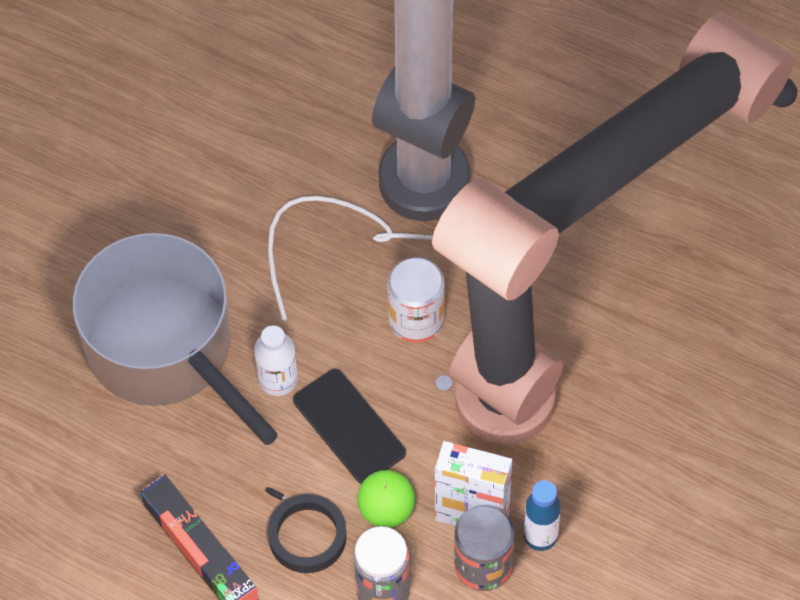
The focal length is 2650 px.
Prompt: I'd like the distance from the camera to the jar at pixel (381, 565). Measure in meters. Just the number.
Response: 3.24

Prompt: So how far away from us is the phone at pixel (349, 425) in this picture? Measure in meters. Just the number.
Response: 3.47

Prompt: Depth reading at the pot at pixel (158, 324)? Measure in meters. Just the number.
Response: 3.55

